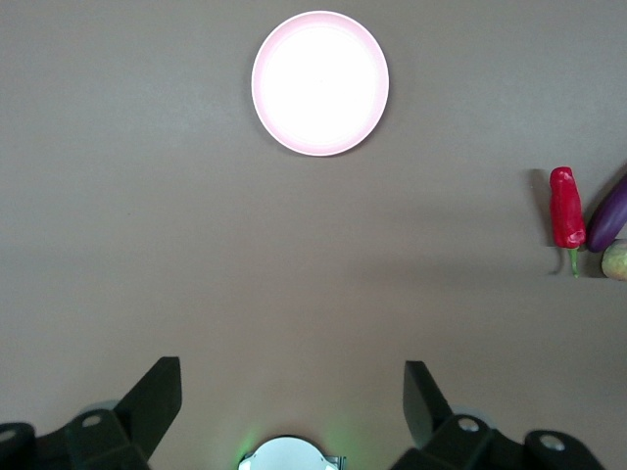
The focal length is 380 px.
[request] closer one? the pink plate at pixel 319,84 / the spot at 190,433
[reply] The pink plate at pixel 319,84.
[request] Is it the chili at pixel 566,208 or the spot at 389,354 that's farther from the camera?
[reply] The spot at 389,354.
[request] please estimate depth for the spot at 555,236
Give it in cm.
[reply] 59.2 cm.
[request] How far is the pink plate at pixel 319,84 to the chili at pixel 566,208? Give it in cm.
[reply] 41.0 cm.
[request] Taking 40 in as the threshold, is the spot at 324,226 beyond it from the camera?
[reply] No.
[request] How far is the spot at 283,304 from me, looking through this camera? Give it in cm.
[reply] 65.0 cm.
